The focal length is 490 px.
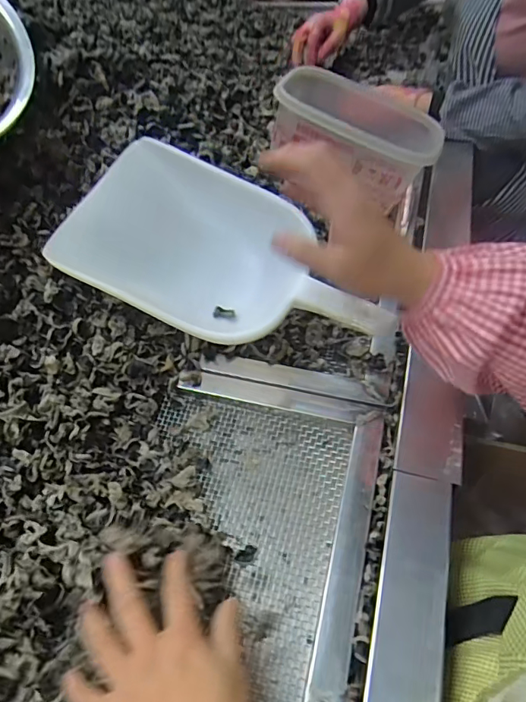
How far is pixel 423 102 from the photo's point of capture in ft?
2.480

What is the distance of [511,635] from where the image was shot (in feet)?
0.975

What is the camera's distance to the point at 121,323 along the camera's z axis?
0.486m

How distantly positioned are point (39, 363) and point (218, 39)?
0.919 metres

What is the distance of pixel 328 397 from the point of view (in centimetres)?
47.6

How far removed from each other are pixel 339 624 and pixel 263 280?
0.313 metres

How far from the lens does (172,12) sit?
106.2cm

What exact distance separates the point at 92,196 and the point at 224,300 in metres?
0.177

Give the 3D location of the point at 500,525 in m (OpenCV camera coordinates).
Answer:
(0.319, 0.238, 0.671)

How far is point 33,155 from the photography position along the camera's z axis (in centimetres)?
51.6

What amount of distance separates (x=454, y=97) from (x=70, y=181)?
0.558m

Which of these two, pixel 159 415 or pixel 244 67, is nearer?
pixel 159 415

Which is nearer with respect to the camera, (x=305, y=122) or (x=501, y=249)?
(x=501, y=249)

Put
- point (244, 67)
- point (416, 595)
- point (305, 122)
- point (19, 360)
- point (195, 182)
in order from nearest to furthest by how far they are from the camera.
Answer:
point (416, 595), point (19, 360), point (195, 182), point (305, 122), point (244, 67)

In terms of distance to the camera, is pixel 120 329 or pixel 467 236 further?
pixel 467 236

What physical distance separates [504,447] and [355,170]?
36.9cm

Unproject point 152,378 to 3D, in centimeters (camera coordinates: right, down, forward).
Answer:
(-11.1, 2.8, 48.3)

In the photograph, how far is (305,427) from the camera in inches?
18.38

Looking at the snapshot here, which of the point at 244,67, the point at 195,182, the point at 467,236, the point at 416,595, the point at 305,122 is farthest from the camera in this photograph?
the point at 244,67

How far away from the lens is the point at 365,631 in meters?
0.336

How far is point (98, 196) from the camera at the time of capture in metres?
0.509

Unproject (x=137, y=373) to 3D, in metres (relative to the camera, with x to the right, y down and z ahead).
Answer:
(-0.126, 0.024, 0.478)

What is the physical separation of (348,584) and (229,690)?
11.8 cm
